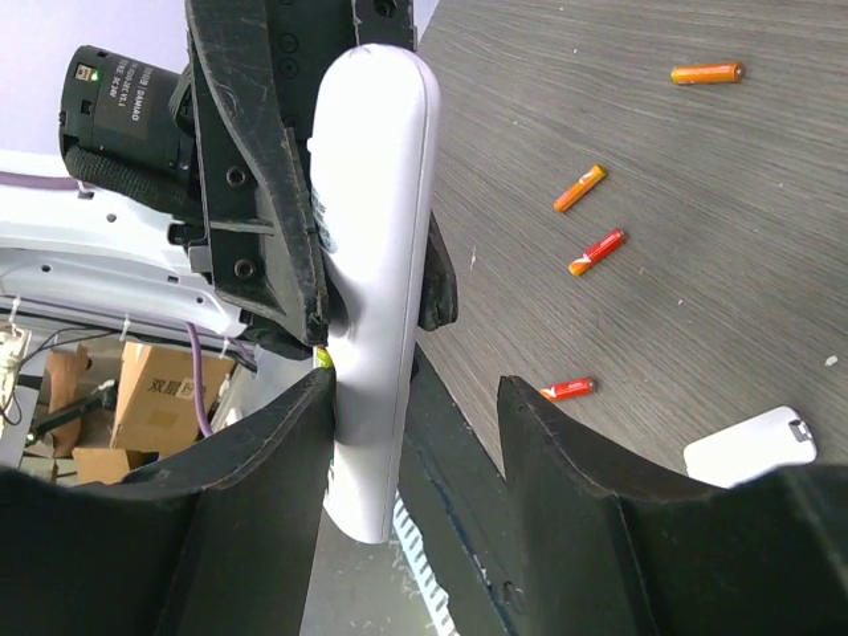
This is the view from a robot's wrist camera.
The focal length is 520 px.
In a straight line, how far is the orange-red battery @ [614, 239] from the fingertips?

Estimated at 9.2 inches.

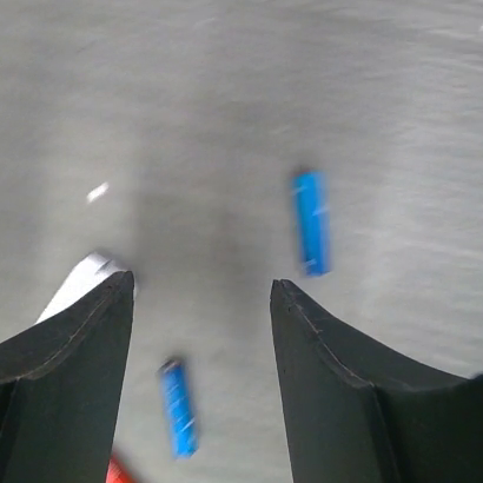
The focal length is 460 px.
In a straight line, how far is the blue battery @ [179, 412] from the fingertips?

Estimated at 3.3 inches.

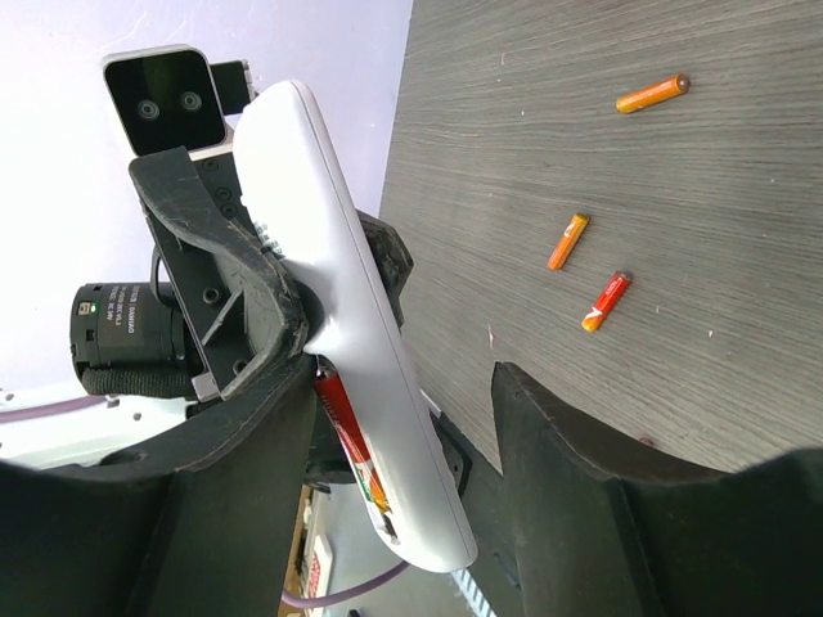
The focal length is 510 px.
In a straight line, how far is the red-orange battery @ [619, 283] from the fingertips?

Estimated at 7.8 inches.

